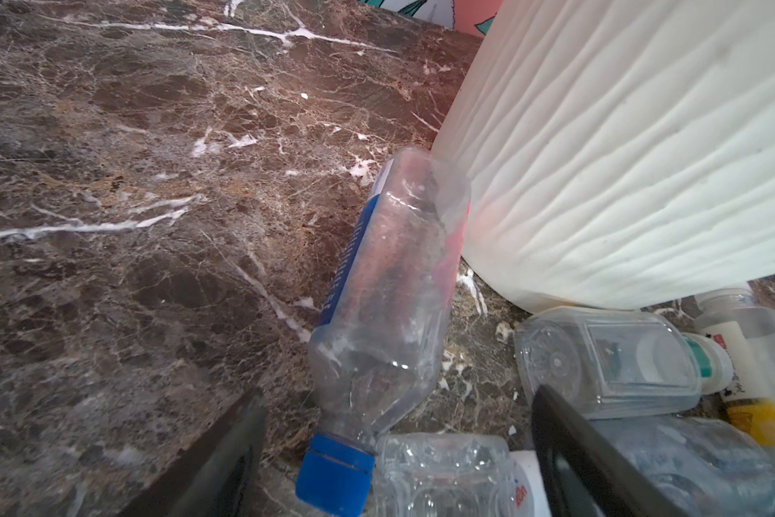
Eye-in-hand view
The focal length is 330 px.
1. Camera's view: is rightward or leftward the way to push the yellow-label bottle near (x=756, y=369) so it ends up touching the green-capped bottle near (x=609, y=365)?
leftward
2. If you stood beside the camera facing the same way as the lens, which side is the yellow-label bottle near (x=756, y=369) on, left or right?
right
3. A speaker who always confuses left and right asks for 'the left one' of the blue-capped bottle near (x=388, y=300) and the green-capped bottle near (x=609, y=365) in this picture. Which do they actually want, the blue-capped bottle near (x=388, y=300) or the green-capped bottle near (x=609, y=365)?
the green-capped bottle
